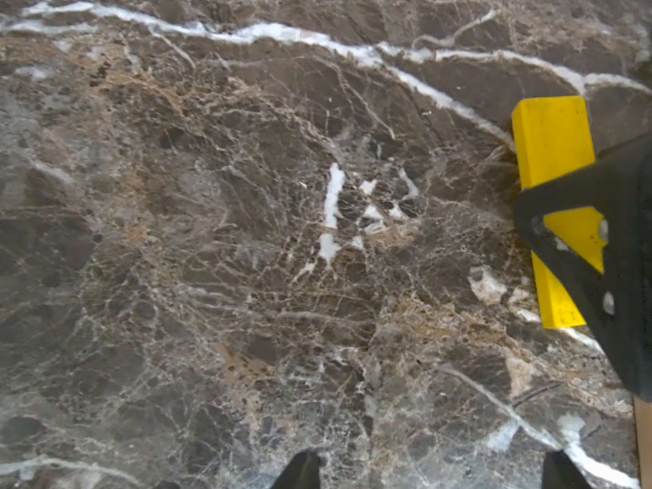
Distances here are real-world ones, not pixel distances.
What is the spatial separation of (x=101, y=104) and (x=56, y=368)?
98mm

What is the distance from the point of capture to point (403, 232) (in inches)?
6.99

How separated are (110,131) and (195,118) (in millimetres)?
33

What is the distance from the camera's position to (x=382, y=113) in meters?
0.19

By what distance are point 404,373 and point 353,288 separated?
38 millimetres

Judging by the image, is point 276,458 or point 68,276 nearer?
point 276,458

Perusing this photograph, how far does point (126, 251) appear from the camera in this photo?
191mm

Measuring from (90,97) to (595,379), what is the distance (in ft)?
0.77

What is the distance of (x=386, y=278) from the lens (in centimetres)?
17.5

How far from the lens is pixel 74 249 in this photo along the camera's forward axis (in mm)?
193

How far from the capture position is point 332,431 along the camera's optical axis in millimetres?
169

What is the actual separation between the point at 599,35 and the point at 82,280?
0.804 feet

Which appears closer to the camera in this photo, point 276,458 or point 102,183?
point 276,458

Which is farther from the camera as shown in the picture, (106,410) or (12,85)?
(12,85)

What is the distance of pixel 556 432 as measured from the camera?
0.16m

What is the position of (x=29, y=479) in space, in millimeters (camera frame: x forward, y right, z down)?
(181, -100, 77)

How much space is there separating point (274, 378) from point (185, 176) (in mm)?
85

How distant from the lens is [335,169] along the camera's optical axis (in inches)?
7.31

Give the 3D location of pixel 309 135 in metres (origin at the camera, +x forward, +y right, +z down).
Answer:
(0.189, -0.005, -0.044)

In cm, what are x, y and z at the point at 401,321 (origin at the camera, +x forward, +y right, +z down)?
(17.2, 3.1, 2.9)

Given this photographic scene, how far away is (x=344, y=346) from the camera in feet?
0.57
